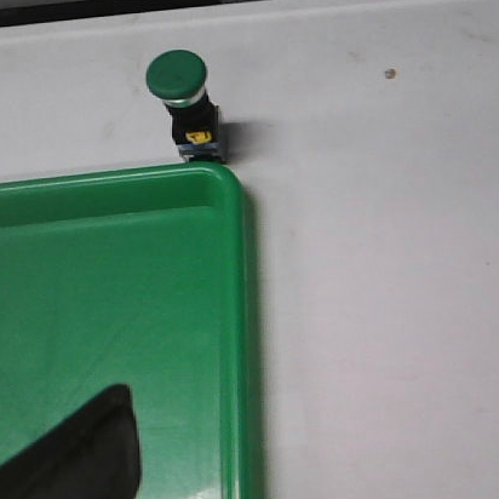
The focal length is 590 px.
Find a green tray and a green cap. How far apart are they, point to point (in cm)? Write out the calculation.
Green tray: pixel (82, 284), depth ≈ 39.0 cm
Green cap: pixel (177, 72), depth ≈ 36.5 cm
Difference across the image ≈ 14.6 cm
Depth difference = 39.0 - 36.5 = 2.5 cm
Total distance = √(difference across the image² + depth difference²) = √(14.6² + 2.5²) = 14.8 cm
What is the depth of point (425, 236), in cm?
39.1
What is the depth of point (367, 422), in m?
0.34
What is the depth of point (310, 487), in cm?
32.8
